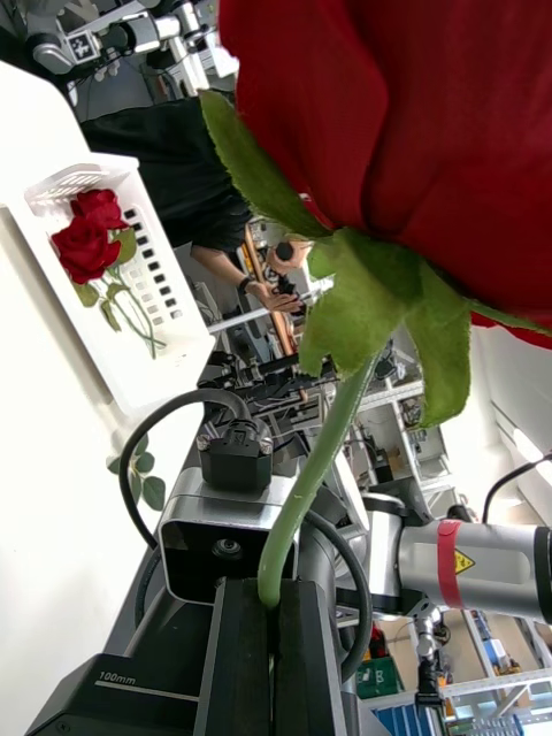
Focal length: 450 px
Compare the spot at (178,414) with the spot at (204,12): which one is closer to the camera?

spot at (178,414)

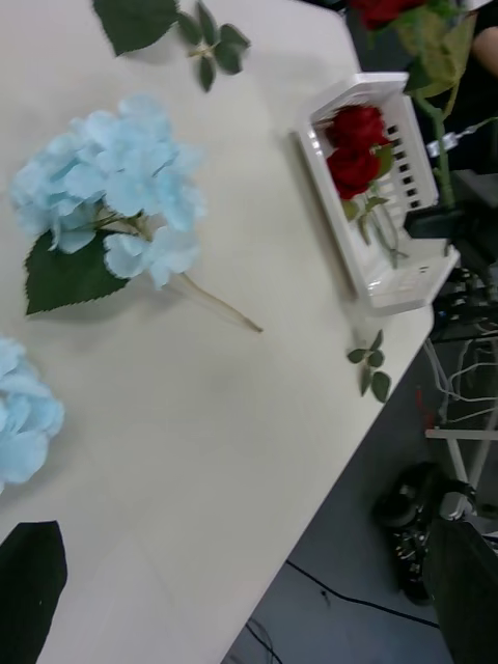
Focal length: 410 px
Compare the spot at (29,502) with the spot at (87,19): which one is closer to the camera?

spot at (29,502)

